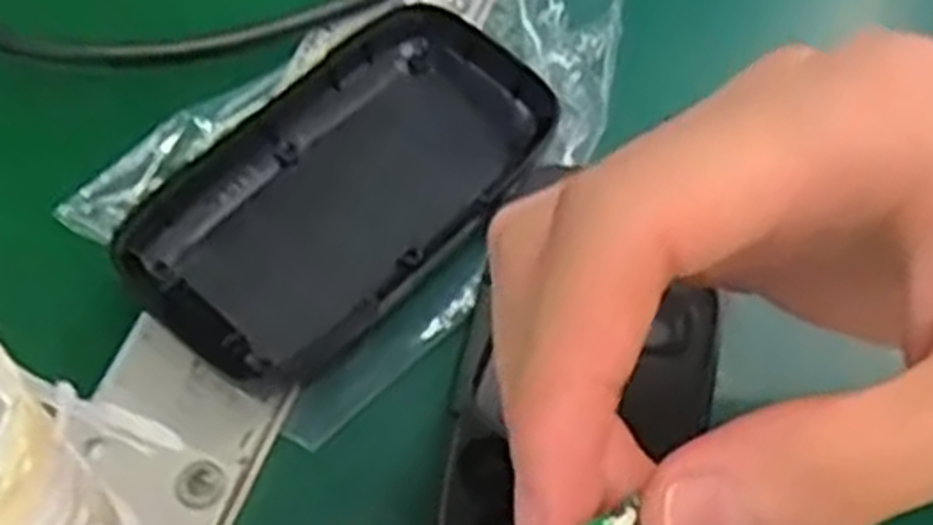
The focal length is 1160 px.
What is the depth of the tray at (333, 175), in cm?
28.0
